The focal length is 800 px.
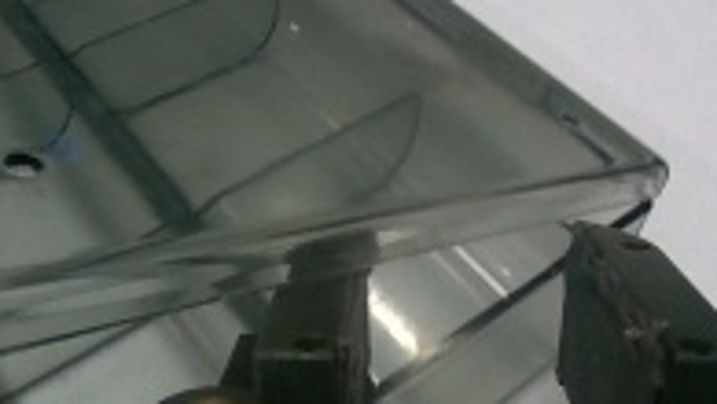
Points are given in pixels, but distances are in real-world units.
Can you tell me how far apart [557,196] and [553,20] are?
0.144 metres

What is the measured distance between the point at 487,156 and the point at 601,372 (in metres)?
0.096

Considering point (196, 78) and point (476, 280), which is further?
point (196, 78)

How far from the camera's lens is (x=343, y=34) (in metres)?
0.210

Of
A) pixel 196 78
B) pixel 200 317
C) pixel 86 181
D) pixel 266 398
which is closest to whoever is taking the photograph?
pixel 266 398

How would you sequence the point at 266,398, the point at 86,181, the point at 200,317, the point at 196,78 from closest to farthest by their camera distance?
the point at 266,398 < the point at 200,317 < the point at 86,181 < the point at 196,78

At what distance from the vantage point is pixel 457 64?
16.7cm

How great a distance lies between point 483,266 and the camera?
0.182m

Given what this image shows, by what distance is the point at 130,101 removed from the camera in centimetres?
21.4

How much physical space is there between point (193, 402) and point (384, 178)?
12.7 cm

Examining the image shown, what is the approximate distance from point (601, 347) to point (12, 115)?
0.170m

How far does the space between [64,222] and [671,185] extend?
14.9 cm

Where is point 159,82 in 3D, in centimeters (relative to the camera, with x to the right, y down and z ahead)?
(-5.3, -3.2, 22.0)

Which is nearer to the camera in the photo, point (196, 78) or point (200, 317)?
point (200, 317)

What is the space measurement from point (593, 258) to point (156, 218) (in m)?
0.121

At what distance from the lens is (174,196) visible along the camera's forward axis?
194 mm

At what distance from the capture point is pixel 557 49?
23.8cm

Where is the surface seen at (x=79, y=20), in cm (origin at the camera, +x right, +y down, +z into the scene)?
(-8.1, -5.2, 23.9)

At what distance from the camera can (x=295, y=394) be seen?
0.241ft

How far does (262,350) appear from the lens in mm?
75

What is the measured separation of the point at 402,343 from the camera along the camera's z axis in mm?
169

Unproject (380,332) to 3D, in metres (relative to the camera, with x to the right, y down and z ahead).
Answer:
(0.005, 0.028, 0.170)
